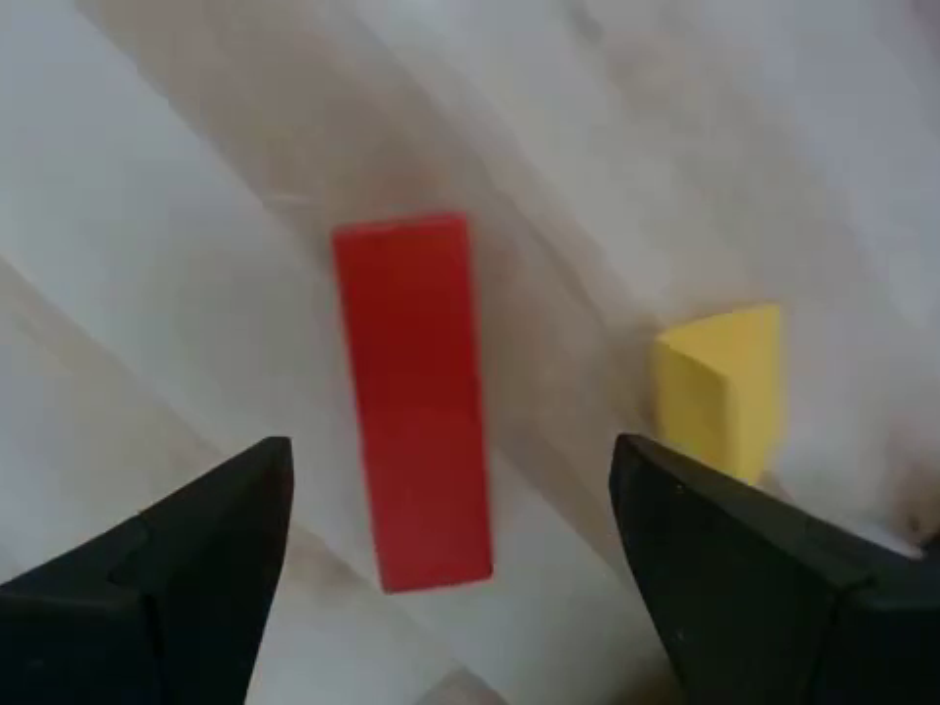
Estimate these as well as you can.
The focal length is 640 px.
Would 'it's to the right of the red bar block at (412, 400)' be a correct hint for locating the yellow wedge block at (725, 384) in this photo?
yes
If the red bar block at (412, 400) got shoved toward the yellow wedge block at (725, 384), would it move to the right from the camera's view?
yes
